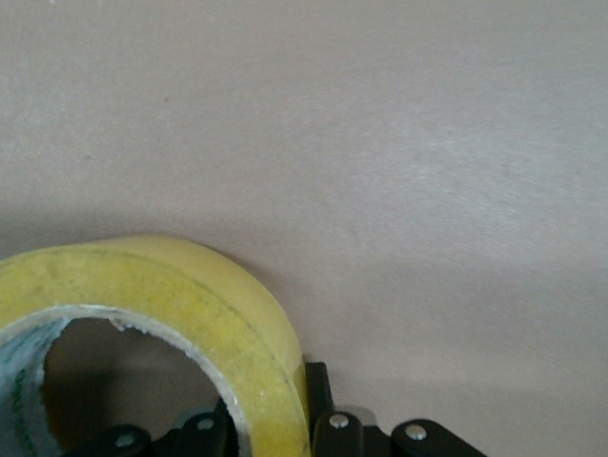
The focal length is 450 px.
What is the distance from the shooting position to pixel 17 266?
0.108 meters

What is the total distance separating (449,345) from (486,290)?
0.082 feet

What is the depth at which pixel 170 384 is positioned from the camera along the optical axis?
0.155m

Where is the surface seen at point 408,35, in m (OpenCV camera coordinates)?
(0.038, -0.071, 0.163)

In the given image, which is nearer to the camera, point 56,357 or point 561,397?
point 56,357

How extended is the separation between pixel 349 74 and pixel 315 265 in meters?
0.070

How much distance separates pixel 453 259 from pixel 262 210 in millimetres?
73

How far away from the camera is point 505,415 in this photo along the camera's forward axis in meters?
0.170

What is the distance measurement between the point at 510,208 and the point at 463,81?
5.1 centimetres

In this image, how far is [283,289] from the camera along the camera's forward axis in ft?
0.533

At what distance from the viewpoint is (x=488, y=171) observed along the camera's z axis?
16.7 centimetres

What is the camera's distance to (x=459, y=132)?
0.166m

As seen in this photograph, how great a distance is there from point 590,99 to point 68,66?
192 mm

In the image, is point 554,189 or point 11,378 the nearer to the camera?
point 11,378

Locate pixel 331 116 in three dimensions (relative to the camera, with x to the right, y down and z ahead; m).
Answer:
(0.010, -0.041, 0.162)

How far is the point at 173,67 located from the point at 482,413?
0.171m

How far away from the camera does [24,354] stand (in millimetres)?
137

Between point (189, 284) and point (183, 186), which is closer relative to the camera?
point (189, 284)

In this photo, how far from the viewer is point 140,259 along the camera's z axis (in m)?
0.110

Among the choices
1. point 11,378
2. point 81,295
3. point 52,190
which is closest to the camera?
point 81,295

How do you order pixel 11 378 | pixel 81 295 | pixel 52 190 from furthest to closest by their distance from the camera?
pixel 52 190, pixel 11 378, pixel 81 295

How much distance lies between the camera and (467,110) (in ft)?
0.544

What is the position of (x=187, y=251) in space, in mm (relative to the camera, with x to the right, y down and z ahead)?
(-36, 7, 140)
